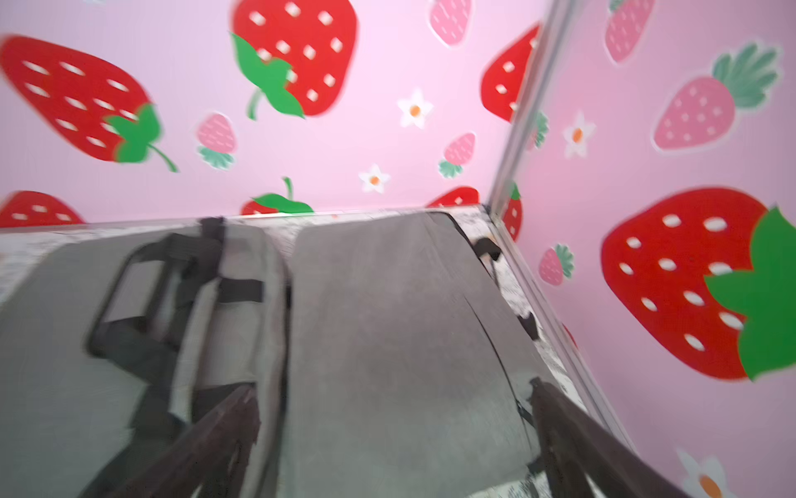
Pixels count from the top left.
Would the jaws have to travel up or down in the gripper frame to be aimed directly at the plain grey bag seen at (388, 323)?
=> Move the gripper down.
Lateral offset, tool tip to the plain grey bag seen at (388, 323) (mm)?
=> From here, 9 mm to the left.
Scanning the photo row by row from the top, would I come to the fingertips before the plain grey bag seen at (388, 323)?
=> No.
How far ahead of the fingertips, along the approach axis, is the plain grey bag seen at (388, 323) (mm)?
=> Approx. 209 mm.
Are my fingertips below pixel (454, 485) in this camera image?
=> No.
